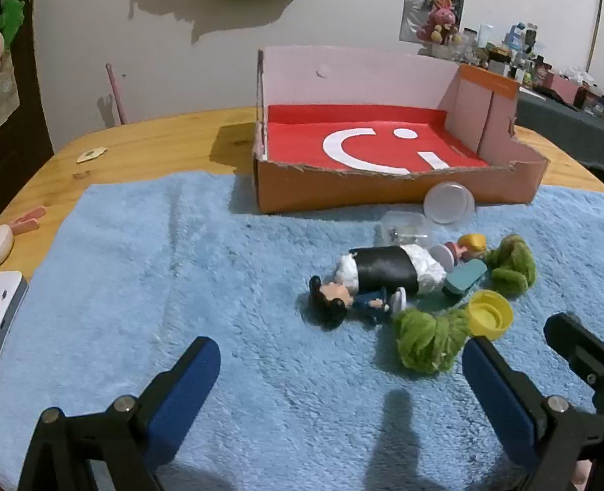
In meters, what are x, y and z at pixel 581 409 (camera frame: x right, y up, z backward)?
(0.160, -0.097, -0.104)

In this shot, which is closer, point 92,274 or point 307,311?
point 307,311

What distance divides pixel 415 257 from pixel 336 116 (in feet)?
0.895

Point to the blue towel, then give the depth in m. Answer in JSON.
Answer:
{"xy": [189, 266], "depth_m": 0.192}

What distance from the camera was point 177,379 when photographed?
0.274 ft

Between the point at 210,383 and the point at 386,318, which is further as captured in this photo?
the point at 386,318

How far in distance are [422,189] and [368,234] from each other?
0.059 meters

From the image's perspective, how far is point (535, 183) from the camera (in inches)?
9.11

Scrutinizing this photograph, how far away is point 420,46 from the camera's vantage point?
1089 millimetres

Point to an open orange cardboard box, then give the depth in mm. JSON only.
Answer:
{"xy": [391, 193], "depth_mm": 227}

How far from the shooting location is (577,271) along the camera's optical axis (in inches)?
7.06

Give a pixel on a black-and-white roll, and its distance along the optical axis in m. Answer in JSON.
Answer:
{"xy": [391, 269], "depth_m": 0.173}

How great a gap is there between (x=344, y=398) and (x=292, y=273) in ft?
0.274

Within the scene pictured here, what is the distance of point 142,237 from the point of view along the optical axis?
21.4 cm

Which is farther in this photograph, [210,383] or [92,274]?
[92,274]

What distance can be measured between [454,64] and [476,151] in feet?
0.428

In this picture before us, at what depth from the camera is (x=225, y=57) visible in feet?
3.518

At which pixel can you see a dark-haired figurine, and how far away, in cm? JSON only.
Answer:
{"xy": [340, 302], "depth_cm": 16.1}

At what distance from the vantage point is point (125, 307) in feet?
0.560

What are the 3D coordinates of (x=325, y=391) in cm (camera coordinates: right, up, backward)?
(1.0, -6.8, -13.3)

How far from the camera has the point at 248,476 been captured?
102mm

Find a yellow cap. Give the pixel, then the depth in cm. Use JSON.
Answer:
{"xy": [490, 313], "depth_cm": 15.8}

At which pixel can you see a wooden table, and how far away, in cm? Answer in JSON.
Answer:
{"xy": [149, 141], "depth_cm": 38.3}
